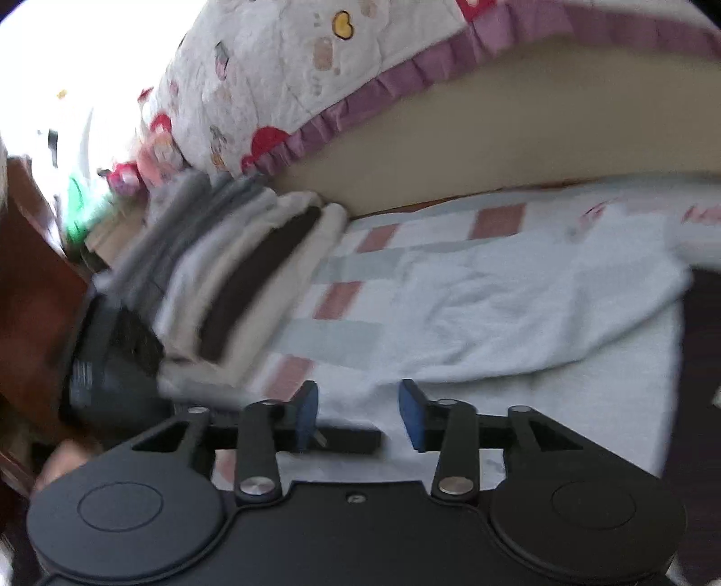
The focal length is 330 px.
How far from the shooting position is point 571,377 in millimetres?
199

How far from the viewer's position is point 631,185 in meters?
0.265

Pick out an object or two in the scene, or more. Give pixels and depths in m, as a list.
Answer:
- sweatshirt (518, 307): 0.267 m

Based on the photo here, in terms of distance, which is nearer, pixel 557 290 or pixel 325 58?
pixel 557 290

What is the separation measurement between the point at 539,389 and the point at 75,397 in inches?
11.97

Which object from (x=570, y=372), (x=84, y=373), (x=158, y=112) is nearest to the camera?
(x=84, y=373)

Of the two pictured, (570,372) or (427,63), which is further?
(427,63)

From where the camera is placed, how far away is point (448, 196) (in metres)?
0.465

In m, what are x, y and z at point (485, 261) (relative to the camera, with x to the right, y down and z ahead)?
(0.135, -0.057, 0.329)

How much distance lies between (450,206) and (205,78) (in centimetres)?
53.2

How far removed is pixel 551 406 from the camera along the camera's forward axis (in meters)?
0.196

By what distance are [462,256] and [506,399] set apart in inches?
7.44

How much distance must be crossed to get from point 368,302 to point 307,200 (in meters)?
0.275

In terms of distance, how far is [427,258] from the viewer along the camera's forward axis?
1.273ft

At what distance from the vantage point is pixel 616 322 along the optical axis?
199mm

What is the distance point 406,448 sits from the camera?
0.241 meters

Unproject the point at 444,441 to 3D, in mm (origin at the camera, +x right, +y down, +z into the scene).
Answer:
(20, 29, 71)

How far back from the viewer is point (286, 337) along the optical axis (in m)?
0.468
